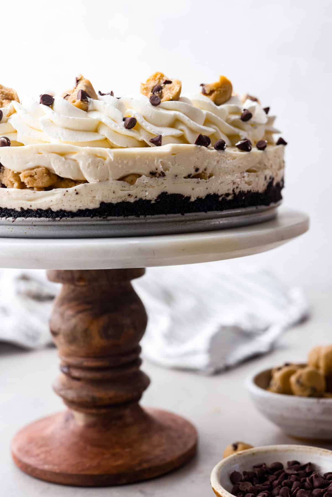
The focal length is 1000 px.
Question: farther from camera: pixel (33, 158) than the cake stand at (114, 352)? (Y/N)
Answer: N.

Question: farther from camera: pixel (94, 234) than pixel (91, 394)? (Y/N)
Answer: N.

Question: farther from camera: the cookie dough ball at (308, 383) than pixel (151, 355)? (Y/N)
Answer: N.

